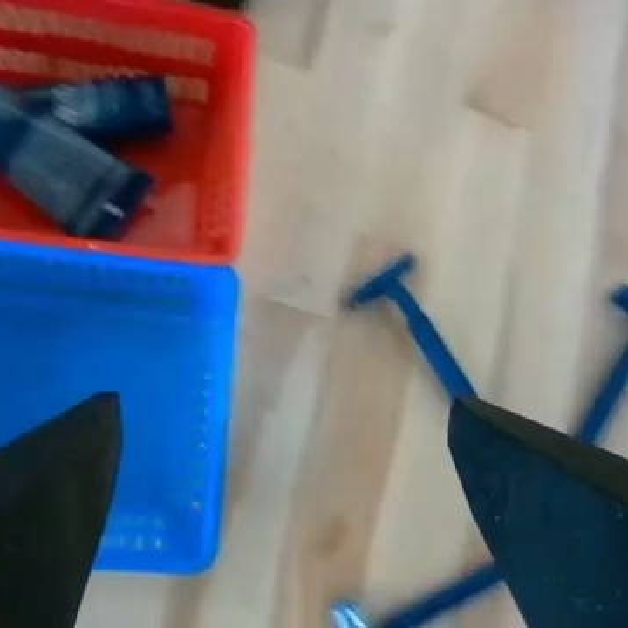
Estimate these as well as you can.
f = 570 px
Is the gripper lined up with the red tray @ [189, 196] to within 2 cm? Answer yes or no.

no

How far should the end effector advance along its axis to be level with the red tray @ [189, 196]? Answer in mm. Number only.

188

